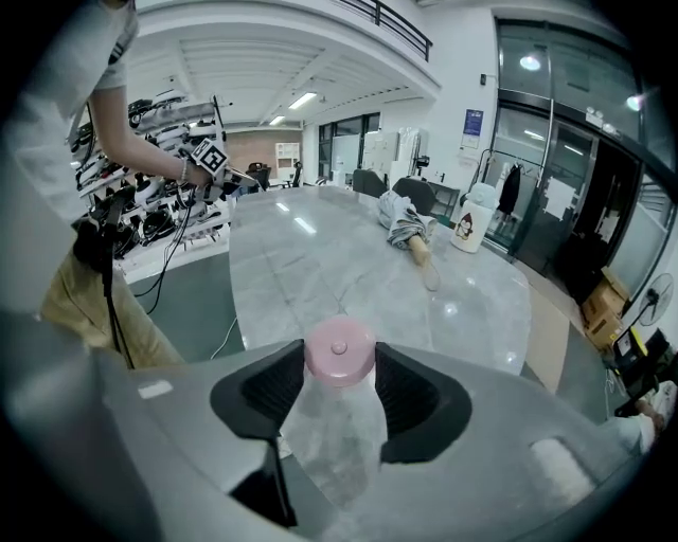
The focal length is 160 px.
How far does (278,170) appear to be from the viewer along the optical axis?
16.639ft

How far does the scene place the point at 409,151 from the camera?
8.043 ft

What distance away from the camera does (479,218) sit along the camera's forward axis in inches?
12.48

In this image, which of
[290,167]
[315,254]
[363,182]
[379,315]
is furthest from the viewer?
[290,167]

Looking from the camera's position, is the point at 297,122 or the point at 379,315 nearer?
the point at 379,315

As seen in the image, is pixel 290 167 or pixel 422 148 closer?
pixel 422 148

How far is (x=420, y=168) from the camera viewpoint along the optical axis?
1969 mm

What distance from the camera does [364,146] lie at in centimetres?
311.9

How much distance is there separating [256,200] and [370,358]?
31.87 inches

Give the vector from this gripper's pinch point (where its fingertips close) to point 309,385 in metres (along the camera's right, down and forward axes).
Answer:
(-0.022, 0.064, 0.025)

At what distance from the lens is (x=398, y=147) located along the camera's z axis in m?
2.602

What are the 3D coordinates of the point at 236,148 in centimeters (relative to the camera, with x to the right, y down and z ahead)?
(-350.6, -396.5, 413.8)

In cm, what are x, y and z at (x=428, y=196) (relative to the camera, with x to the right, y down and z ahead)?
(81.0, -63.2, 128.8)

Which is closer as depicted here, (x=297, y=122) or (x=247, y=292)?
(x=247, y=292)

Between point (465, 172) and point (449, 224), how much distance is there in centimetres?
97.7

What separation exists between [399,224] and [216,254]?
6.700ft

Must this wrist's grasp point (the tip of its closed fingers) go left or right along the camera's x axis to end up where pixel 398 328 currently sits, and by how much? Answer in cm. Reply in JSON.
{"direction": "right", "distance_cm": 8.2}

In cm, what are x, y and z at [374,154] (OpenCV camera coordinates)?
(74.1, -239.8, 299.1)

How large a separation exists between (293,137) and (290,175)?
145.9 cm

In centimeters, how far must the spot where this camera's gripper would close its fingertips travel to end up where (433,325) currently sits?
16.3

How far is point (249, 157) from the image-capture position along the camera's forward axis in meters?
4.487

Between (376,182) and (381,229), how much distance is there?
1372 mm

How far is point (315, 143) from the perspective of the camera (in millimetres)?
4689

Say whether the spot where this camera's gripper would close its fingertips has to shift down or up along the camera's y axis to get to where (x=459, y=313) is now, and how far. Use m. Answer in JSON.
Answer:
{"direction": "down", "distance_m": 0.022}

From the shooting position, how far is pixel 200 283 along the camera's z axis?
1.215 m

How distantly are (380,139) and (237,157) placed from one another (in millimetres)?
4769

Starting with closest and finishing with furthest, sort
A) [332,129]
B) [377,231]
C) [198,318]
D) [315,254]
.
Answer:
[315,254] < [377,231] < [198,318] < [332,129]
